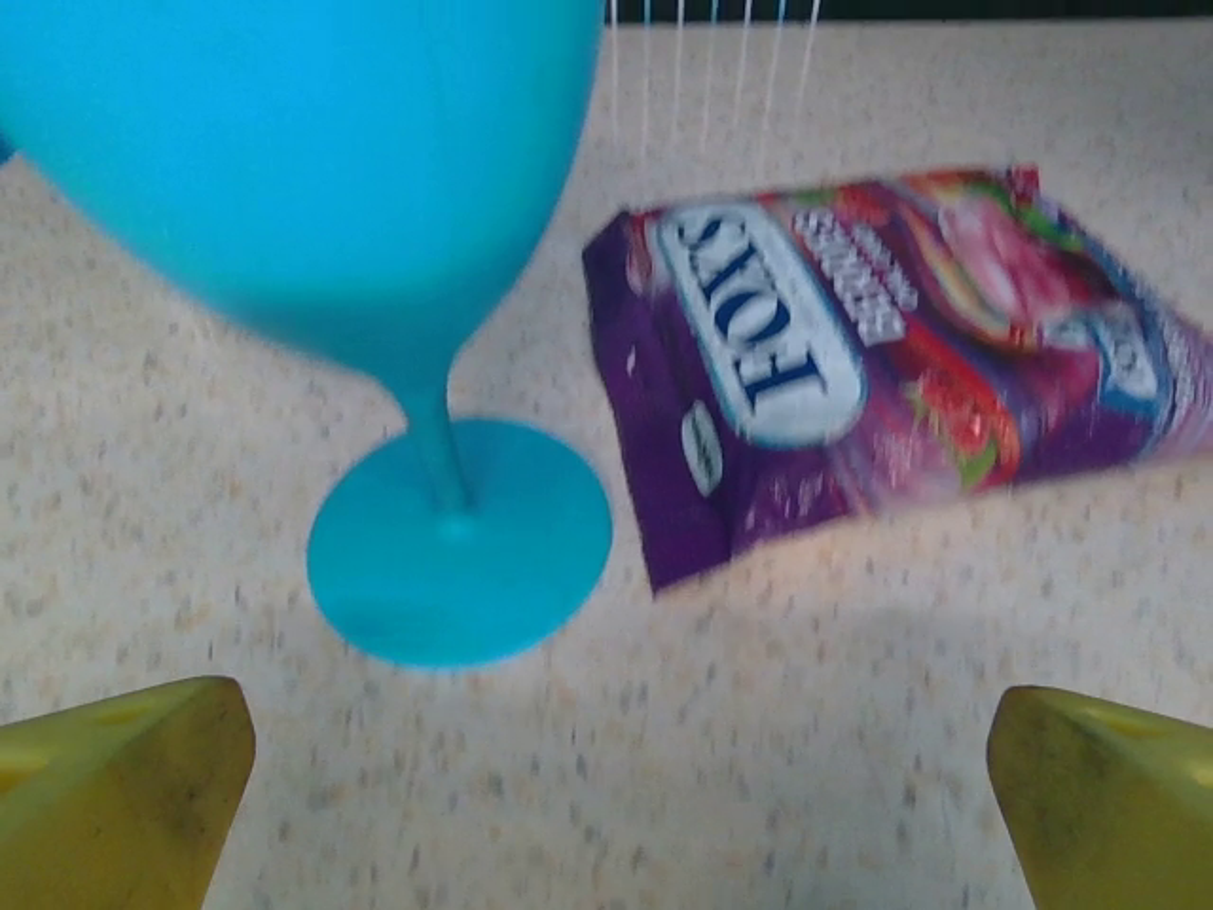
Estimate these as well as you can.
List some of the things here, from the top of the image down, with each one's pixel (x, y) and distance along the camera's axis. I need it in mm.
1. blue wine glass: [357, 184]; 79 mm
2. purple candy bag: [779, 363]; 183 mm

